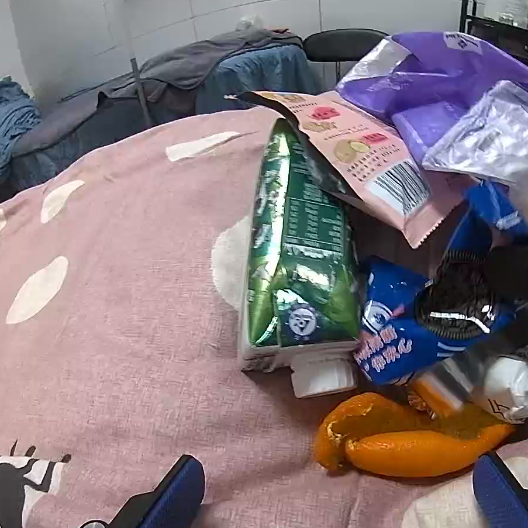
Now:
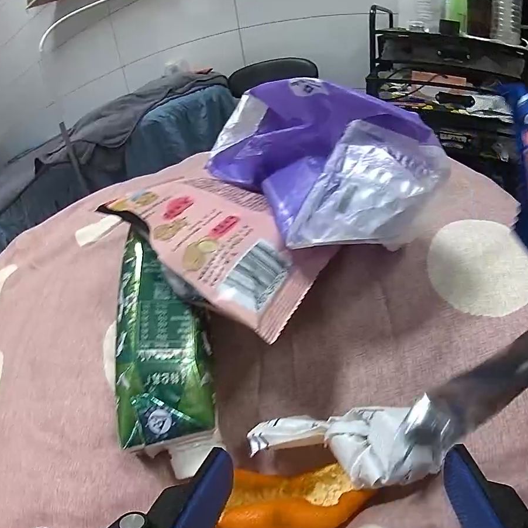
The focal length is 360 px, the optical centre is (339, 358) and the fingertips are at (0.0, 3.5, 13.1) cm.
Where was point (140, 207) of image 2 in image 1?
[288, 102]
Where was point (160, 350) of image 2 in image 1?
[309, 248]
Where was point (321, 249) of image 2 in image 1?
[458, 181]
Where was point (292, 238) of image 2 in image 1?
[429, 160]
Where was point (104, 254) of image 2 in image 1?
[208, 168]
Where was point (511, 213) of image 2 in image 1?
out of view
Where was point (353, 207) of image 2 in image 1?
[494, 149]
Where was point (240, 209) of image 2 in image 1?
[382, 130]
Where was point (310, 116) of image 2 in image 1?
[456, 68]
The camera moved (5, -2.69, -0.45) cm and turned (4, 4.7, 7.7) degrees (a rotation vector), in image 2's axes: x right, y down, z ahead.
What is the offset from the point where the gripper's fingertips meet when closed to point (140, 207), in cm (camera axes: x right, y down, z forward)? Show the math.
Match in image 1: (288, 102)
Lens distortion: too large to triangulate
Depth by eye: about 14.6 cm
Right of the camera: about -9.8 cm
Down from the camera: about -7.4 cm
From the fingertips = (right, down, depth) - fingertips = (-9.8, -7.4, 14.6) - (0.0, 3.5, 13.1) = (-9.8, -10.9, 1.5) cm
Between the fingers? no
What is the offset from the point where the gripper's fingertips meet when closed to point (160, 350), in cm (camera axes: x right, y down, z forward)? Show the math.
Match in image 1: (309, 248)
Lens distortion: too large to triangulate
Depth by eye: about 14.1 cm
Right of the camera: about -7.7 cm
Down from the camera: about -0.3 cm
From the fingertips = (right, down, depth) - fingertips = (-7.7, -0.3, 14.1) - (0.0, 3.5, 13.1) = (-7.7, -3.8, 1.0) cm
Between the fingers? no
